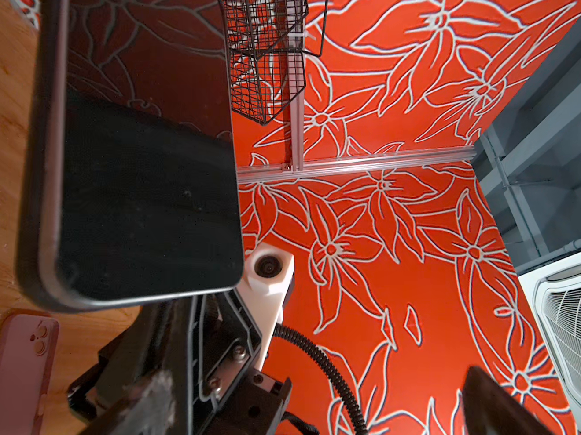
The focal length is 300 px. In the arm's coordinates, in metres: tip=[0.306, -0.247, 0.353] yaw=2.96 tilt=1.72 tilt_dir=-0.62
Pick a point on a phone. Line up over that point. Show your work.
Phone: pixel (130, 211)
Where the gripper would land: (166, 416)
Offset right in the image: about -0.046 m
Offset up in the image: about -0.036 m (measured in the arm's xy plane; from this camera angle, the point appears above the landing spot)
Image right, in the arm's axes = (cos(yaw), sin(yaw)) = (cos(2.96), sin(2.96)) = (-0.984, 0.181)
Image up, in the arm's axes = (-sin(yaw), cos(yaw)) = (-0.181, -0.984)
Move = offset right * image right + offset up * image up = -0.046 * (-0.984, 0.181) + (-0.036) * (-0.181, -0.984) = (0.052, 0.027) m
New position = tip + move = (0.306, -0.247) + (0.052, 0.027) = (0.358, -0.220) m
Length of the move = sqrt(0.052^2 + 0.027^2) = 0.059 m
Lined up already (within 0.02 m)? 0.059 >= 0.02, so no
